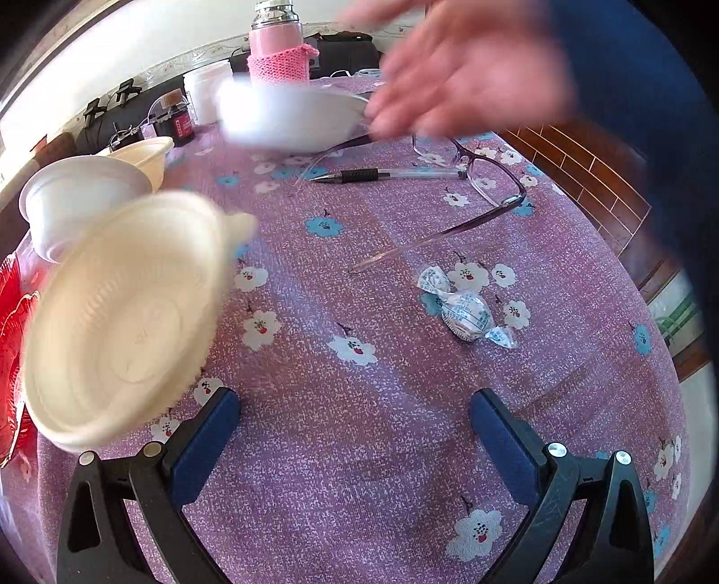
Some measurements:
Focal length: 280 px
The camera sees pixel (367, 161) at a depth of 220 mm.
The candy at (465, 312) sits 115 mm from the camera.
The camera sees the cream bowl at (121, 319) at a depth of 126 mm.
The pen at (391, 174) sits 205 mm from the camera.
The actual distance between the candy at (465, 312) and the pen at (391, 174) is close to 145 mm.
